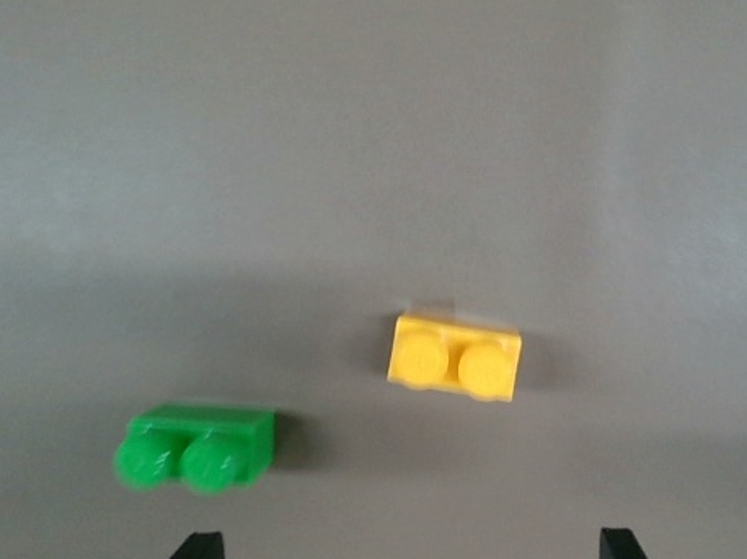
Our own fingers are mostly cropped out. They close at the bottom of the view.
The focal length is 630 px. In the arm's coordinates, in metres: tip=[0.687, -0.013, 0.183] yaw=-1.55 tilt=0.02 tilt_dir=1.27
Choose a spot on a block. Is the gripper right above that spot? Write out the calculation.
Block: at (444, 354)
Spot straight below the gripper: (442, 388)
Gap right in the image ≈ 0.004 m
Gap up in the image ≈ 0.027 m
Image right, in the arm's axes = (cos(yaw), sin(yaw)) = (cos(-1.55), sin(-1.55)) = (0.021, -1.000)
Image up, in the arm's axes = (-sin(yaw), cos(yaw)) = (1.000, 0.021)
Move = gap right * image right + gap up * image up = 0.004 * (0.021, -1.000) + 0.027 * (1.000, 0.021) = (0.027, -0.003) m
New position = tip + move = (0.687, -0.013) + (0.027, -0.003) = (0.714, -0.016) m
Length of the move = sqrt(0.027^2 + (-0.003)^2) = 0.027 m
Lined up (within 0.02 m)? 0.027 >= 0.02, so no
